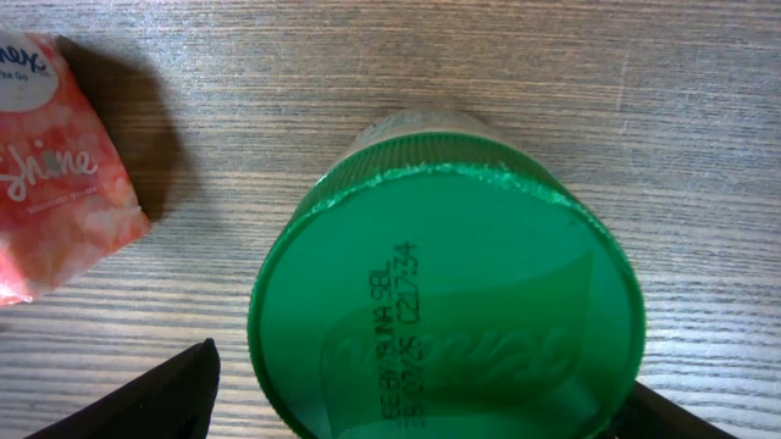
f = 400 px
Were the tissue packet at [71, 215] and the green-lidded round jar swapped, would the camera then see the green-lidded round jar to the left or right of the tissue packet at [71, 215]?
Left

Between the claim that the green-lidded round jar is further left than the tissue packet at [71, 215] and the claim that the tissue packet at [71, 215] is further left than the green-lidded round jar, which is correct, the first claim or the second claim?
The second claim

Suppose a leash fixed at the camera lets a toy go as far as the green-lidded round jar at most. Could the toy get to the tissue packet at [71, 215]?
No

